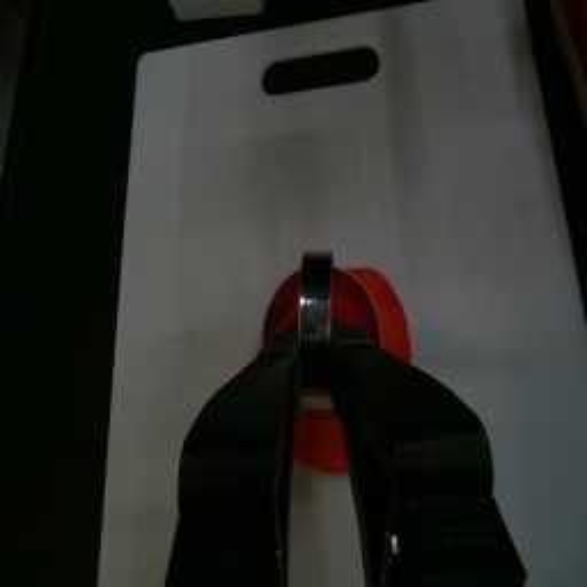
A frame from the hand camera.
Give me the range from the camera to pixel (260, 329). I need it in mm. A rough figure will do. 210 mm.
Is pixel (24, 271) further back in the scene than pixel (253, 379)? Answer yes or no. Yes.
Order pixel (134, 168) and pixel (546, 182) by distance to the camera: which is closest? Pixel (546, 182).
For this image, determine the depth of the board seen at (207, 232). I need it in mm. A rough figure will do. 229 mm.
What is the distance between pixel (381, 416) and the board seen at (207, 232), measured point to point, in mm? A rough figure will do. 175 mm.
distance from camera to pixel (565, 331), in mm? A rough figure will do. 184 mm.
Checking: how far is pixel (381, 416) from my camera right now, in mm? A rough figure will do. 78 mm.
